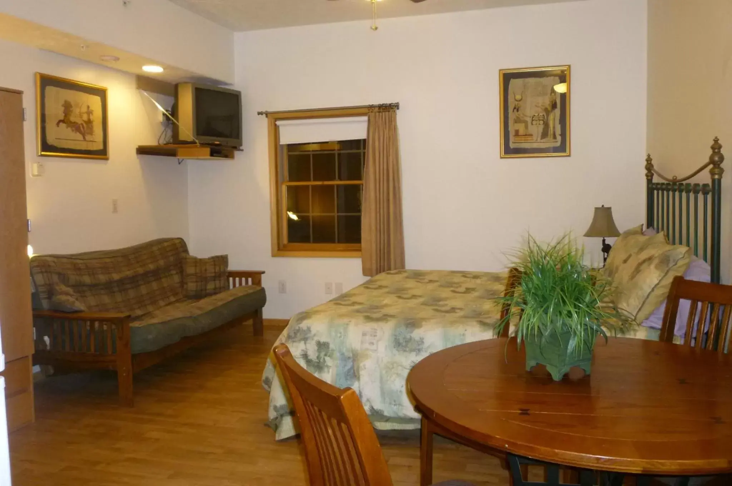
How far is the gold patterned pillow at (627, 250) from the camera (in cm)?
343.2
